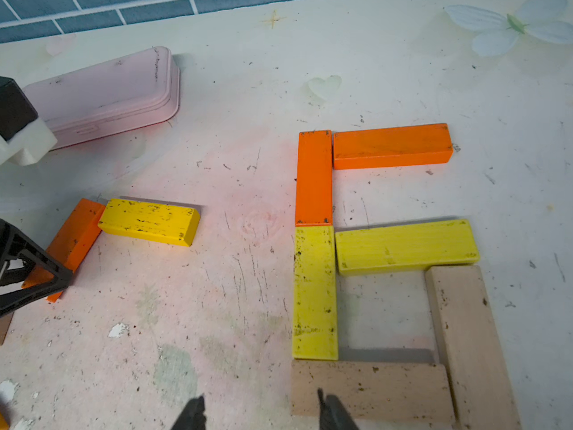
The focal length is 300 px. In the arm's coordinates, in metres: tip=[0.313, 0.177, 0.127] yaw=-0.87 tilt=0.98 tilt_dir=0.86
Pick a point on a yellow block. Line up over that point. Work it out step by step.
Yellow block: at (400, 247)
Where the gripper would land: (292, 412)
Offset right in the picture: about 0.079 m
Offset up in the picture: about 0.095 m
Picture right, in the arm's axes = (cos(yaw), sin(yaw)) = (cos(-0.87), sin(-0.87)) = (0.645, -0.764)
Picture up, in the arm's axes = (-sin(yaw), cos(yaw)) = (0.764, 0.645)
Move = offset right * picture right + offset up * picture up = 0.079 * (0.645, -0.764) + 0.095 * (0.764, 0.645) = (0.124, 0.001) m
Target = tip + move = (0.313, 0.177) + (0.124, 0.001) = (0.437, 0.178) m
Distance to move = sqrt(0.124^2 + 0.001^2) = 0.124 m
Already lined up (within 0.02 m)? 0.124 >= 0.02, so no
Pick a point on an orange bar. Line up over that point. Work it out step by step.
Orange bar: at (412, 145)
Where the gripper would land: (292, 412)
Offset right in the picture: about 0.106 m
Offset up in the picture: about 0.178 m
Picture right, in the arm's axes = (cos(yaw), sin(yaw)) = (cos(-0.87), sin(-0.87)) = (0.645, -0.764)
Picture up, in the arm's axes = (-sin(yaw), cos(yaw)) = (0.764, 0.645)
Move = offset right * picture right + offset up * picture up = 0.106 * (0.645, -0.764) + 0.178 * (0.764, 0.645) = (0.204, 0.034) m
Target = tip + move = (0.313, 0.177) + (0.204, 0.034) = (0.517, 0.211) m
Distance to move = sqrt(0.204^2 + 0.034^2) = 0.207 m
Already lined up (within 0.02 m)? 0.207 >= 0.02, so no
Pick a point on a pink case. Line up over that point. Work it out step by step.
Pink case: at (120, 95)
Where the gripper would land: (292, 412)
Offset right in the picture: about -0.167 m
Offset up in the picture: about 0.275 m
Picture right, in the arm's axes = (cos(yaw), sin(yaw)) = (cos(-0.87), sin(-0.87)) = (0.645, -0.764)
Picture up, in the arm's axes = (-sin(yaw), cos(yaw)) = (0.764, 0.645)
Move = offset right * picture right + offset up * picture up = -0.167 * (0.645, -0.764) + 0.275 * (0.764, 0.645) = (0.102, 0.305) m
Target = tip + move = (0.313, 0.177) + (0.102, 0.305) = (0.415, 0.482) m
Distance to move = sqrt(0.102^2 + 0.305^2) = 0.322 m
Already lined up (within 0.02 m)? 0.322 >= 0.02, so no
